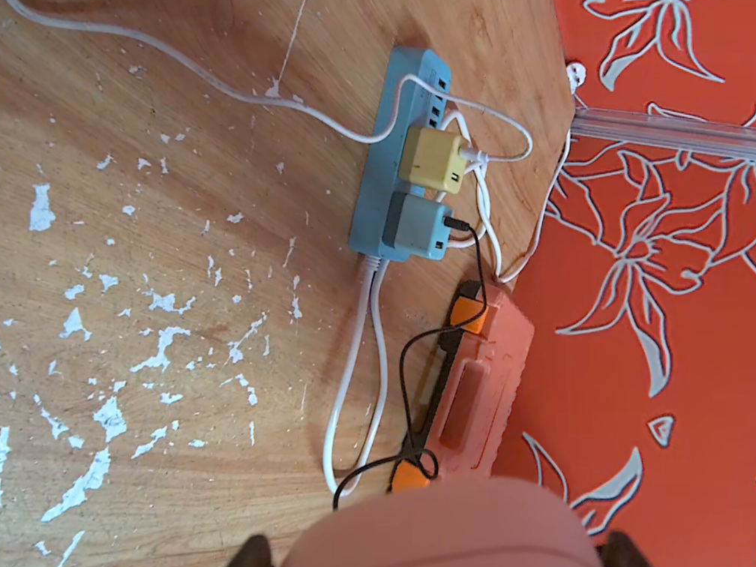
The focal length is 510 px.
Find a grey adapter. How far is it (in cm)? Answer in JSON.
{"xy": [416, 223], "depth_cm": 38.2}
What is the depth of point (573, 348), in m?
0.821
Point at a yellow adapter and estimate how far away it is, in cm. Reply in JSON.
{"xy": [435, 157], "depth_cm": 37.7}
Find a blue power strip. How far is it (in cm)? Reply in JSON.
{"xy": [391, 151], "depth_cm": 39.5}
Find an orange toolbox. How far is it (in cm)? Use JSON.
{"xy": [485, 370], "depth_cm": 60.5}
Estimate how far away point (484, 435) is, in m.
0.651
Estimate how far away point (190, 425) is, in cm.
31.7
